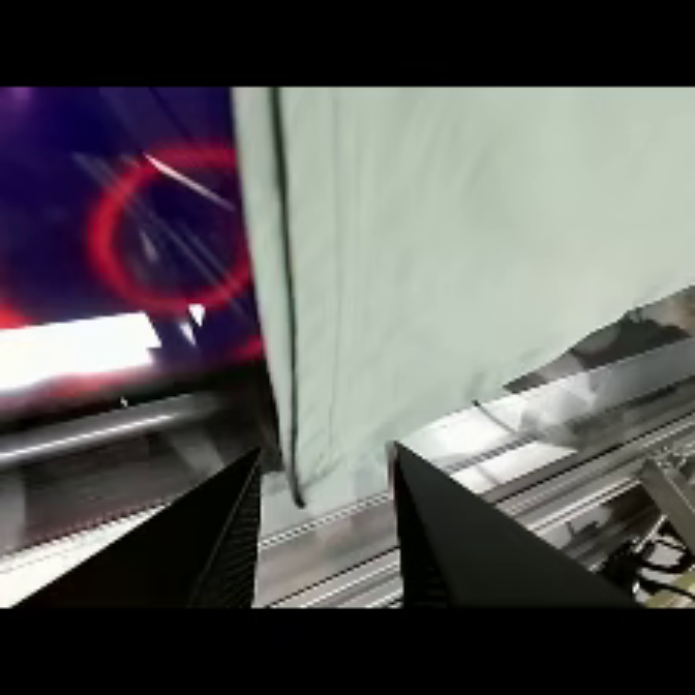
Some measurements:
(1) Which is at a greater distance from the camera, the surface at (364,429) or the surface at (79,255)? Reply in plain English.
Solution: Between the surface at (364,429) and the surface at (79,255), the greater distance from the camera belongs to the surface at (364,429).
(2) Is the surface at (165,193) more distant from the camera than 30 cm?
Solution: no
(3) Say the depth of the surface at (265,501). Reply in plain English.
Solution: Seen from the camera, the surface at (265,501) lies at a depth of 26.4 cm.
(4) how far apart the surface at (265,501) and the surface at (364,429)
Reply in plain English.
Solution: Straight-line distance, the surface at (265,501) to the surface at (364,429): 4.5 cm.
